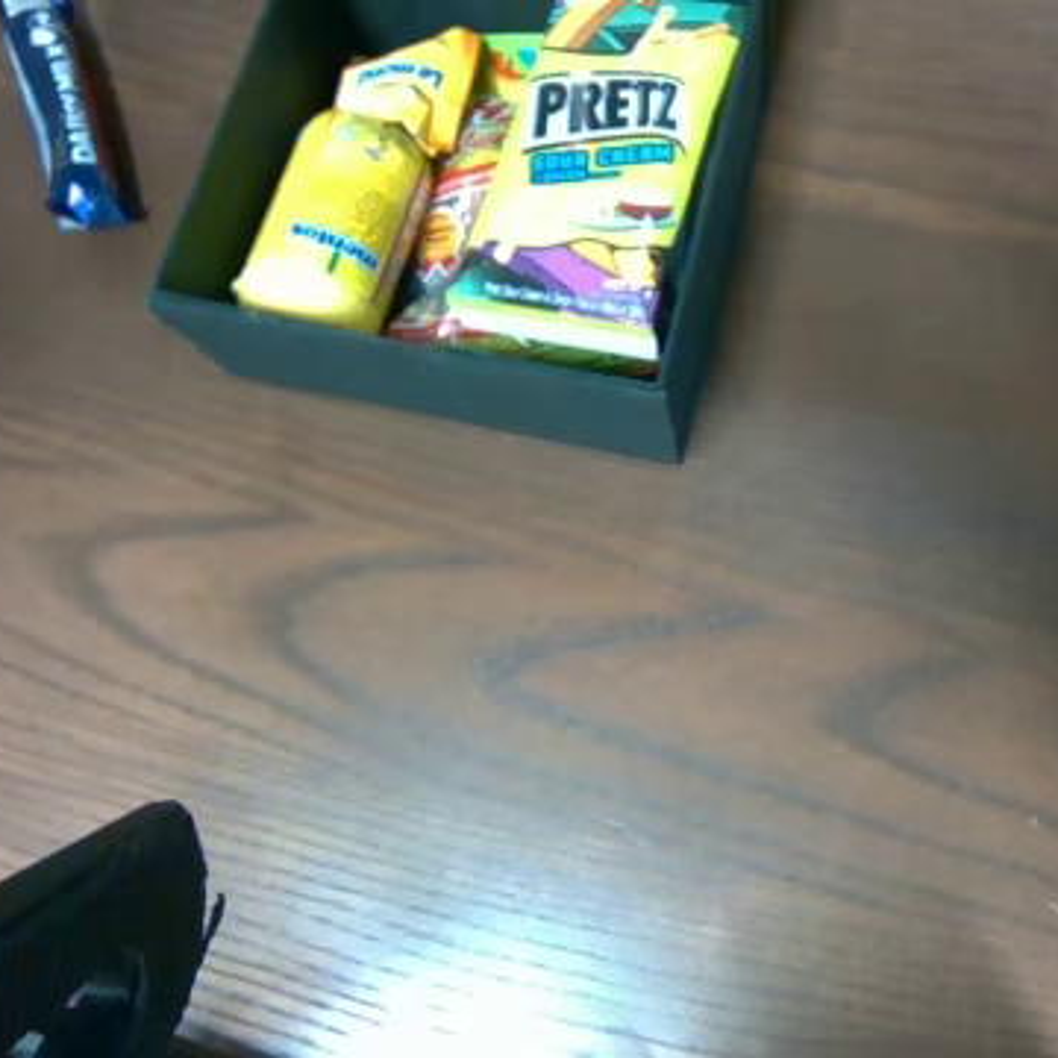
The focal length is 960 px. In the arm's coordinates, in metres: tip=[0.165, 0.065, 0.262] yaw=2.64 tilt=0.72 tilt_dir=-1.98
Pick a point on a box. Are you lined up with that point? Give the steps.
Box: pixel (574, 407)
Where the gripper would land if lowered straight down: (712, 826)
Gap right in the picture ≈ -0.048 m
Gap up in the picture ≈ 0.148 m
Picture right, in the arm's axes = (cos(yaw), sin(yaw)) = (cos(2.64), sin(2.64)) = (-0.877, 0.481)
Picture up, in the arm's axes = (-sin(yaw), cos(yaw)) = (-0.481, -0.877)
Move = gap right × picture right + gap up × picture up = -0.048 × (-0.877, 0.481) + 0.148 × (-0.481, -0.877) = (-0.029, -0.153) m
Goal = tip + move = (0.165, 0.065) + (-0.029, -0.153) = (0.136, -0.088) m
Distance to move = √((-0.029)² + (-0.153)²) = 0.156 m
Lined up (within 0.02 m)? 0.156 ≥ 0.02, so no
